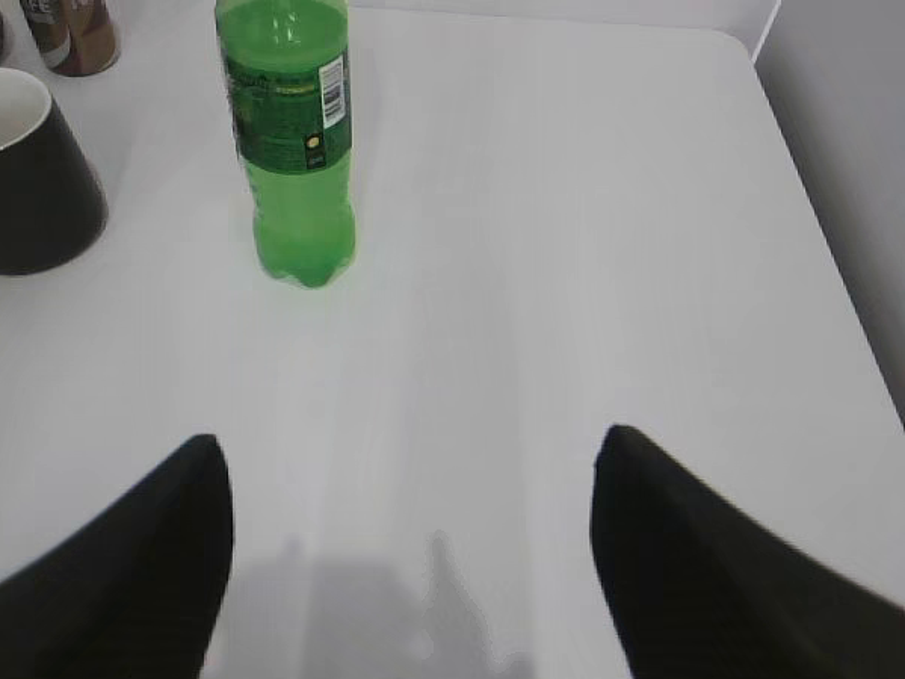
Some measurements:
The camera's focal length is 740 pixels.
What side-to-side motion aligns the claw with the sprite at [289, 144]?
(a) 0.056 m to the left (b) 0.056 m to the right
a

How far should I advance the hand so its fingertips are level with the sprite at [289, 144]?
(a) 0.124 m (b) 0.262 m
b

